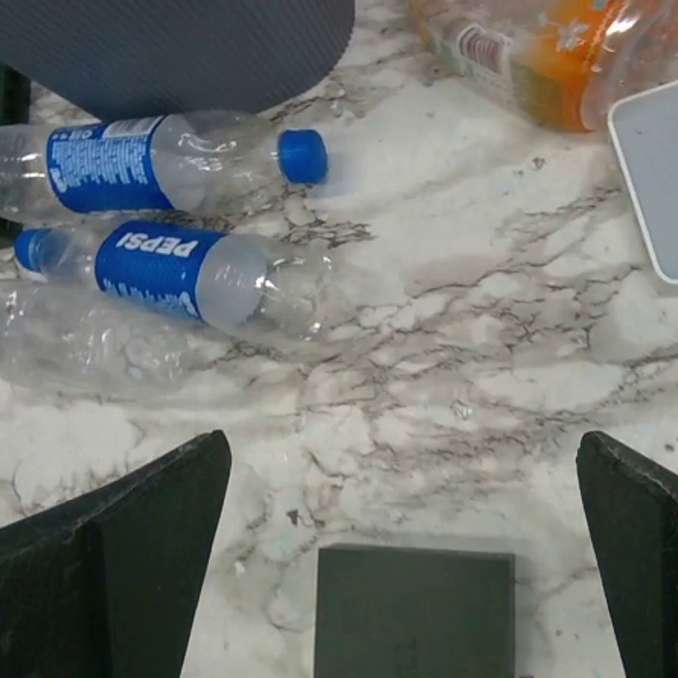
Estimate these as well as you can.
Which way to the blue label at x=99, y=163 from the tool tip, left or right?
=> Left.
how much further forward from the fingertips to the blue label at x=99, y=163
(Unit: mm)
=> 241 millimetres.
